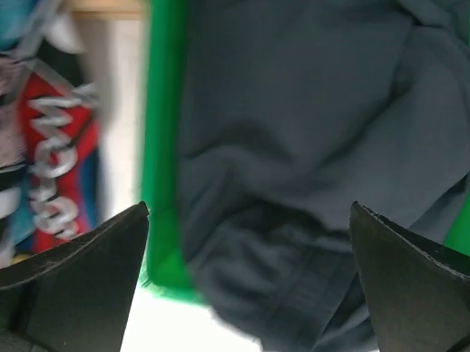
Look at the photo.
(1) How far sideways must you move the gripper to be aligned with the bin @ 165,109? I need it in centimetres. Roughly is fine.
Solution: 6 centimetres to the left
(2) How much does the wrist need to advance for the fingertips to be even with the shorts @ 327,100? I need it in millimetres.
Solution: 114 millimetres
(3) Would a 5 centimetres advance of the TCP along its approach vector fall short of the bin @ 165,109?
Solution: Yep
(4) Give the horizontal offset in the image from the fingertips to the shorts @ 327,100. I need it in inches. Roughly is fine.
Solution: 2 inches to the right
